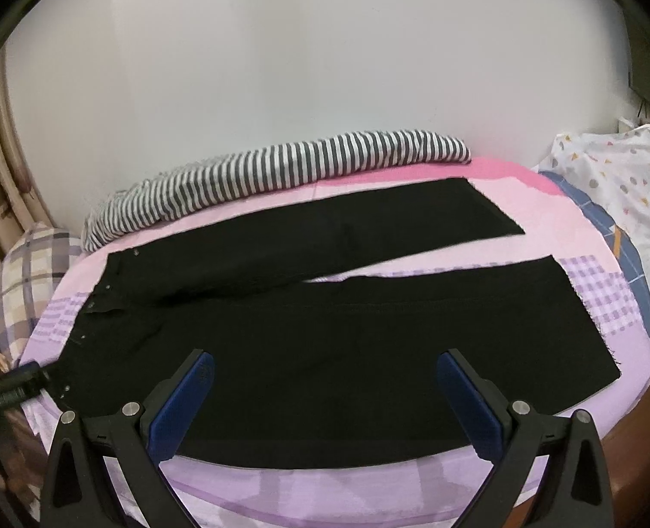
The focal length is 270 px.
The z-distance from the camera to the surface at (236, 98) is 526 mm.
From the lens, the surface at (240, 177) is about 489 mm away.
The actual distance between the surface at (228, 416) and the surface at (240, 177) is close to 434 mm.
A straight line from the surface at (171, 177) to the surface at (262, 492) would be 584 mm long.
The camera is separated from the surface at (228, 416) by 196 mm.
